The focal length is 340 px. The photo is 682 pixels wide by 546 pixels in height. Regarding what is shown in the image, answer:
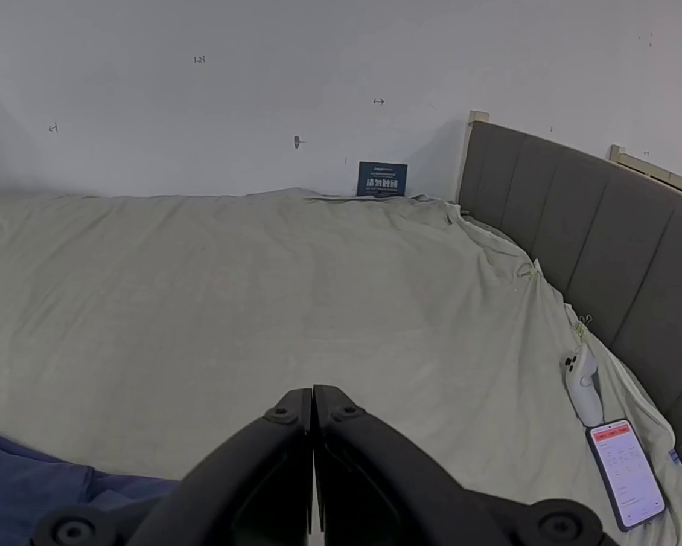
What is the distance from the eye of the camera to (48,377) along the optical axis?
362 mm

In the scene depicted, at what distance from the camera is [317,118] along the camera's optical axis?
106.5 centimetres

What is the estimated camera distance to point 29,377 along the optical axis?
0.349m

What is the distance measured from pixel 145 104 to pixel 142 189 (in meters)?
0.317

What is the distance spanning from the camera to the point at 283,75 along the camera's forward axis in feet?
3.217

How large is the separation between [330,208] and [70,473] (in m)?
0.909

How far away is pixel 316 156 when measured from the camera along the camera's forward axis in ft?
3.706

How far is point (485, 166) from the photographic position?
93.6 centimetres

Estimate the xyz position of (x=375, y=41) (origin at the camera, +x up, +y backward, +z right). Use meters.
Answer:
(0.753, -0.952, 0.125)

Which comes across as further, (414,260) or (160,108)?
(160,108)

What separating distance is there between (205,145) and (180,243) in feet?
1.627

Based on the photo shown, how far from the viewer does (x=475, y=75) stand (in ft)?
3.385

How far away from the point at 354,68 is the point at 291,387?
99.7 centimetres

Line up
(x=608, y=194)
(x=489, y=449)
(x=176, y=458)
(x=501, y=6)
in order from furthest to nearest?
(x=501, y=6), (x=608, y=194), (x=489, y=449), (x=176, y=458)

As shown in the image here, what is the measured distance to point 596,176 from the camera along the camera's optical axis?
1.682 feet

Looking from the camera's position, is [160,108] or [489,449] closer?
[489,449]

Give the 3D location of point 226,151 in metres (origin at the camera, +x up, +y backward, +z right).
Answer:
(0.414, -1.081, -0.394)
